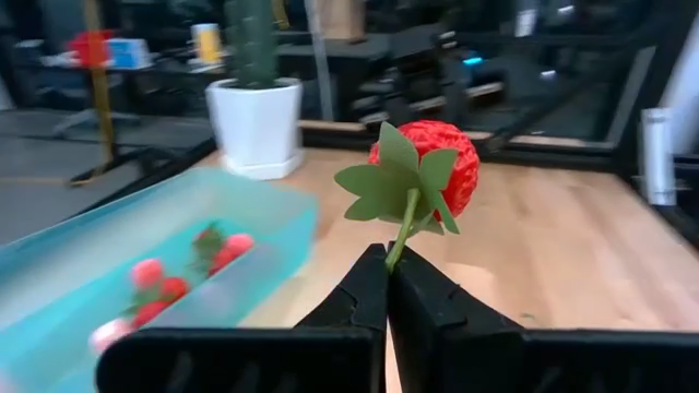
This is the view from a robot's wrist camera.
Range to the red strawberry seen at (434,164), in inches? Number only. 3.9
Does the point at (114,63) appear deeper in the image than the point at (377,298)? yes
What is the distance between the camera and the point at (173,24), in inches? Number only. 128.6
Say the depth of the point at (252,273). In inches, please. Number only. 12.2
